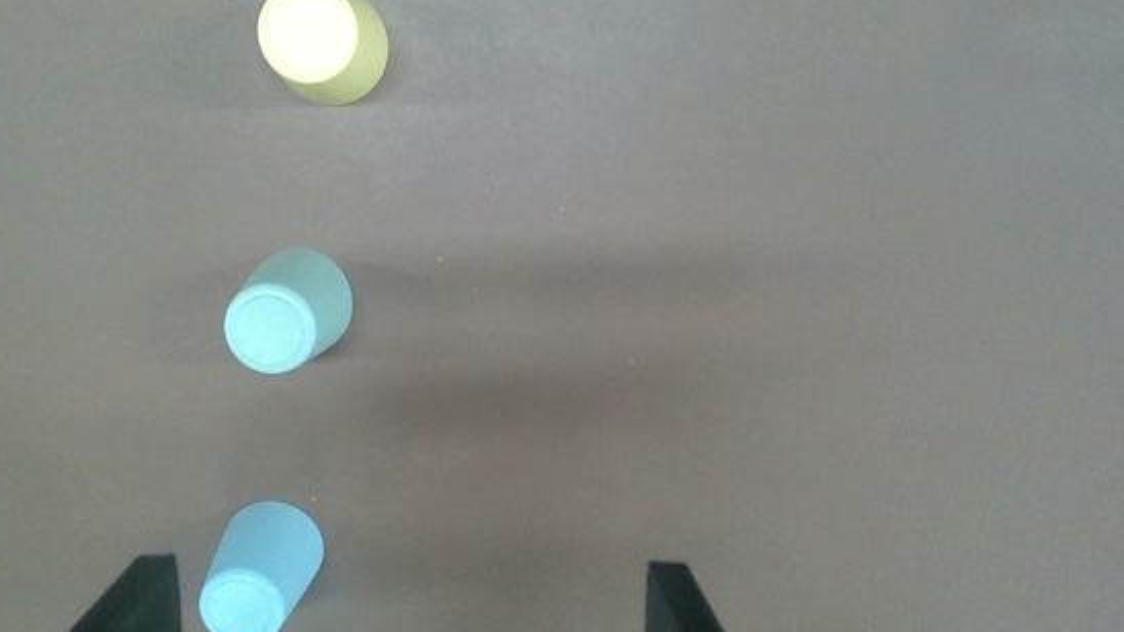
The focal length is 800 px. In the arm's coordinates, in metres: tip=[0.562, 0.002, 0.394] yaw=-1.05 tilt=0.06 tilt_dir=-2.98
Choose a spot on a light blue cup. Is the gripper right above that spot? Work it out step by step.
Light blue cup: pixel (263, 577)
Where the gripper would land: (462, 280)
Error right in the picture ≈ -0.125 m
Error up in the picture ≈ -0.172 m
Picture right, in the arm's axes = (cos(yaw), sin(yaw)) = (cos(-1.05), sin(-1.05)) = (0.498, -0.867)
Picture up, in the arm's axes = (-sin(yaw), cos(yaw)) = (0.867, 0.498)
Move = error right × picture right + error up × picture up = -0.125 × (0.498, -0.867) + (-0.172) × (0.867, 0.498) = (-0.211, 0.023) m
New position = tip + move = (0.562, 0.002) + (-0.211, 0.023) = (0.351, 0.025) m
Distance to move = √((-0.211)² + 0.023²) = 0.212 m
Lined up (within 0.02 m)? 0.212 ≥ 0.02, so no
